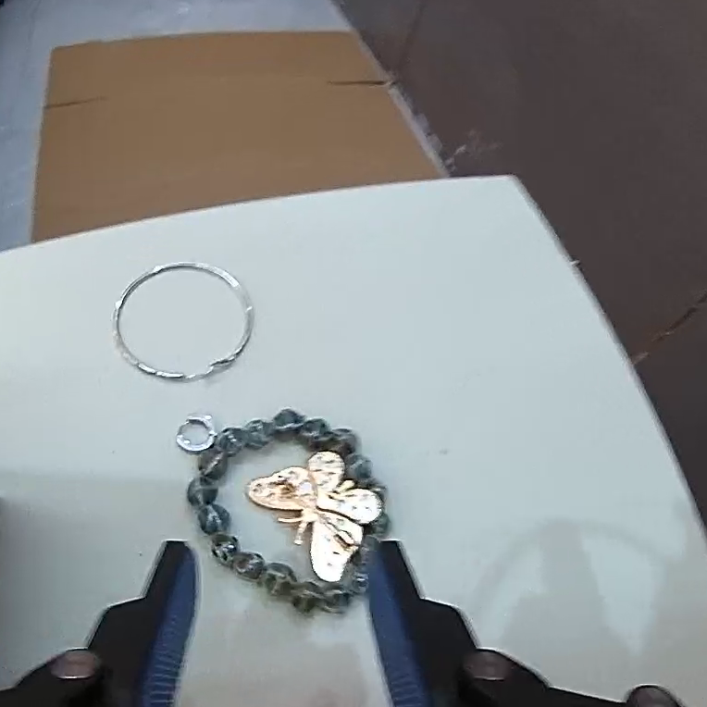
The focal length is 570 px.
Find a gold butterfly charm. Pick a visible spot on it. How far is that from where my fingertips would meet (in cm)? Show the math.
Where the fingertips would meet: at (277, 557), depth: about 13.1 cm
Gold butterfly charm: at (331, 507), depth: about 17.6 cm
Ahead = object depth - fingertip depth = 17.6 - 13.1 = 4.5 cm
Right of the fingertips: about 1.7 cm
Down from the fingertips: about -0.4 cm
Straight-line distance = sqrt(ahead^2 + right^2 + down^2) = sqrt(4.5^2 + 1.7^2 + (-0.4)^2) = 4.8 cm
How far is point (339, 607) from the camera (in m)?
0.167
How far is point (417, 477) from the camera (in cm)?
18.8
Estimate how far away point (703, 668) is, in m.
0.162
